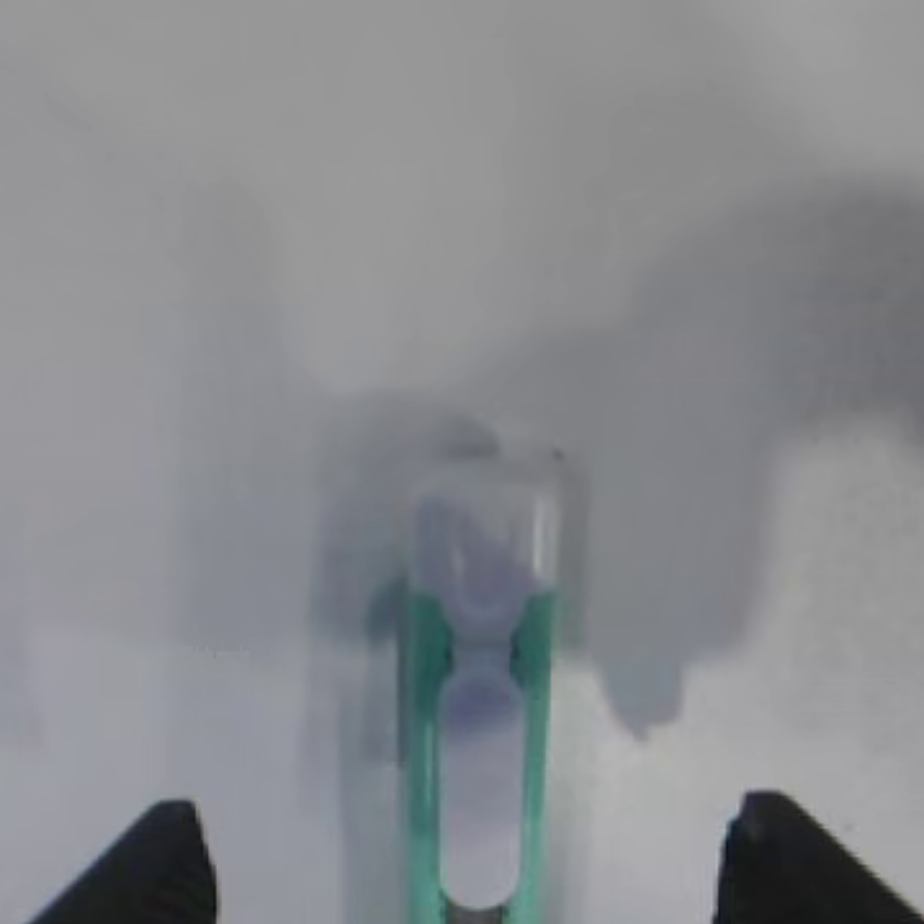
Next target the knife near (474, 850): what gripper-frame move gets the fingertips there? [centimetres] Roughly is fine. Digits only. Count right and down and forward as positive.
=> [0, 1, 1]
